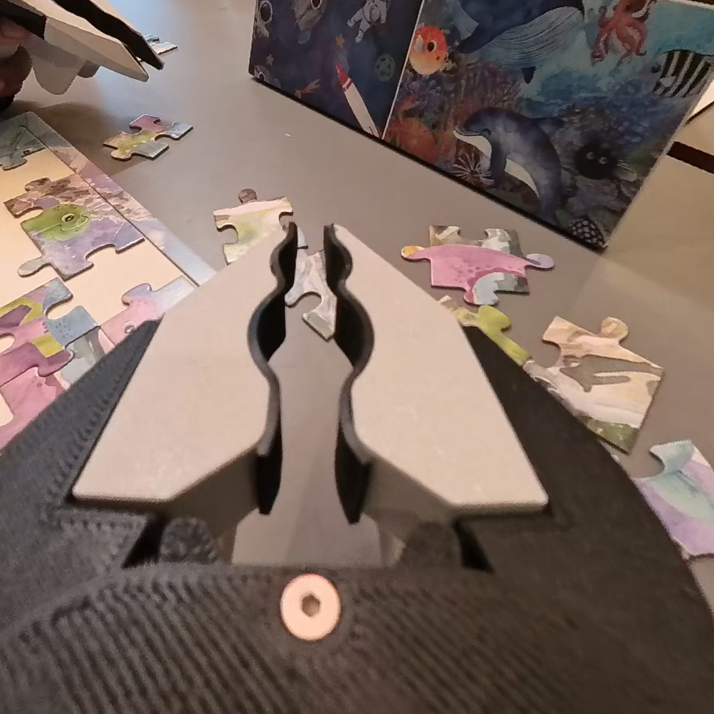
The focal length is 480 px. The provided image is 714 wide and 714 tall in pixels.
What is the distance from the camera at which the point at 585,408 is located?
210 mm

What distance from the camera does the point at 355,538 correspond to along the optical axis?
17.9cm

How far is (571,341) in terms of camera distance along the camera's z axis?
22.7cm

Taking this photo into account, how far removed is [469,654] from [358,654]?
1.1 cm

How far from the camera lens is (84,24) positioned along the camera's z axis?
0.865ft

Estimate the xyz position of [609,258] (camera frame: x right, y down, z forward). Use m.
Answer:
(0.129, -0.053, 0.257)

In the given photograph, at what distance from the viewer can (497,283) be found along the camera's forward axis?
24.5cm

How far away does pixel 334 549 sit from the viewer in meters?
0.18

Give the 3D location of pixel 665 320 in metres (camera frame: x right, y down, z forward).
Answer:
(0.139, -0.020, 0.236)

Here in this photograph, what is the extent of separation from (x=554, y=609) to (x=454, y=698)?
0.046ft

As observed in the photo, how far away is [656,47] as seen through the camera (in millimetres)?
204

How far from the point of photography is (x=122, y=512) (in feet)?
0.21

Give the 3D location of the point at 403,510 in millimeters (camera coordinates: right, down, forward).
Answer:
(6, 21, 76)

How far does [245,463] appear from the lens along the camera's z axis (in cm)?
7.1

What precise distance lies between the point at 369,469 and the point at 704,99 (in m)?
0.41
